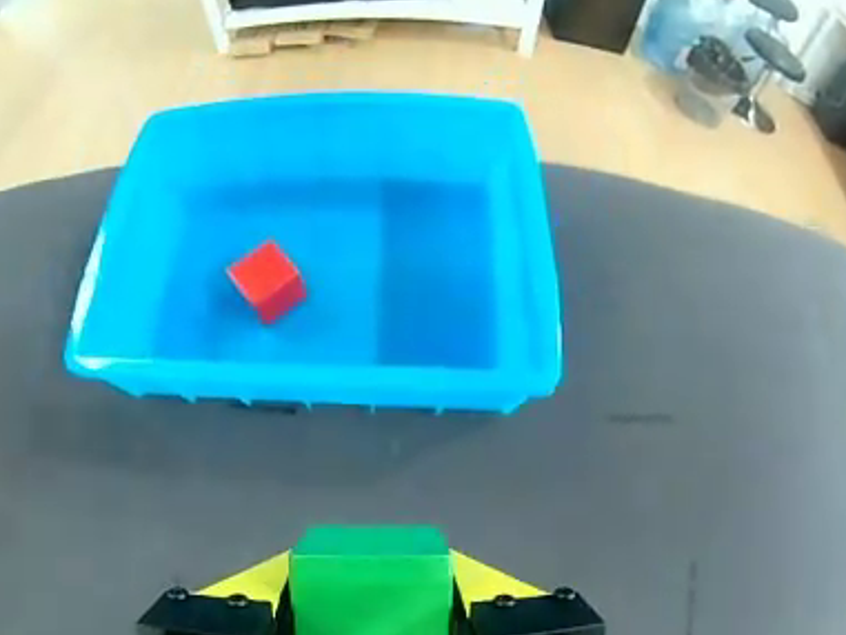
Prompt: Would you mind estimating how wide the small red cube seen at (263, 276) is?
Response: about 3.1 cm

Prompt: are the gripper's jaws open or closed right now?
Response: they're closed around an object, held apart by its width.

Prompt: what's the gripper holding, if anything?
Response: it's holding a green cube.

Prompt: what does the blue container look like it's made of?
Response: it looks like it's made of plastic.

